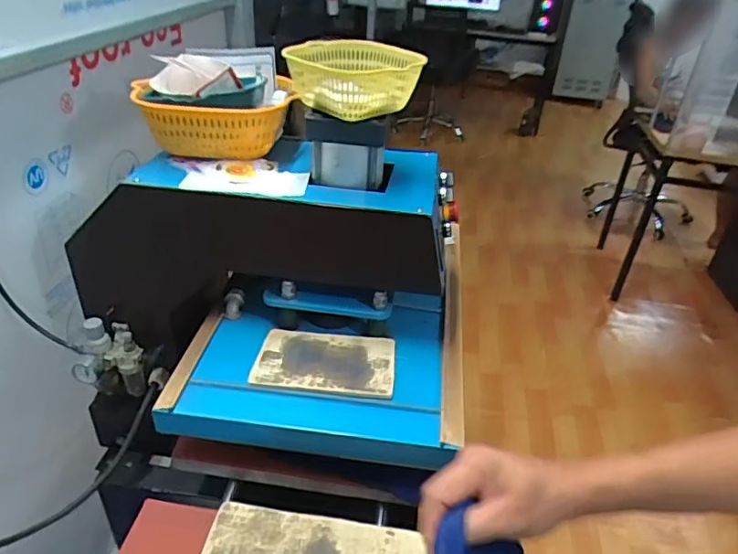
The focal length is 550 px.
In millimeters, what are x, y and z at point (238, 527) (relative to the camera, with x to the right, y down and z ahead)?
(-163, 313, 693)

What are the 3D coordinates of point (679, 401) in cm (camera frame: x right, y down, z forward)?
(111.6, 44.9, 198.9)

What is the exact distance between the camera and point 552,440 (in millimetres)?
1932

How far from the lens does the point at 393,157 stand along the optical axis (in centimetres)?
90.9

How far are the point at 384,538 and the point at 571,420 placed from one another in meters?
1.362

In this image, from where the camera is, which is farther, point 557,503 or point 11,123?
point 11,123

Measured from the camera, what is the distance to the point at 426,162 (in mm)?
927

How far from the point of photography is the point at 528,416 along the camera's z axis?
6.461 feet

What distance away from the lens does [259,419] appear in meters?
0.716

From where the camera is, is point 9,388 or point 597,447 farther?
point 597,447

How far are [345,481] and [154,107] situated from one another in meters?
0.591

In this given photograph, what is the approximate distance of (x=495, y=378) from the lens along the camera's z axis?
2017 millimetres

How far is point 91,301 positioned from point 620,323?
202.5cm

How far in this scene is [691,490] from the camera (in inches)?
16.53

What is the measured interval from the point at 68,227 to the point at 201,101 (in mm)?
387

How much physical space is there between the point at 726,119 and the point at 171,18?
6.074 feet

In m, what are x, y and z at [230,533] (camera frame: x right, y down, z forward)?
(-0.172, 0.318, 0.687)

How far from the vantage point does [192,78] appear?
87.4cm

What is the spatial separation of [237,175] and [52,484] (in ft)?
2.096

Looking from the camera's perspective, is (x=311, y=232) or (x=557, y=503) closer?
(x=557, y=503)

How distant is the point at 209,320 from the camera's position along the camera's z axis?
912 mm

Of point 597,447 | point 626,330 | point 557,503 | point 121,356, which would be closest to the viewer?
point 557,503

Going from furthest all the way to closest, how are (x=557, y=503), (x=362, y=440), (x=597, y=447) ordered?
(x=597, y=447) → (x=362, y=440) → (x=557, y=503)
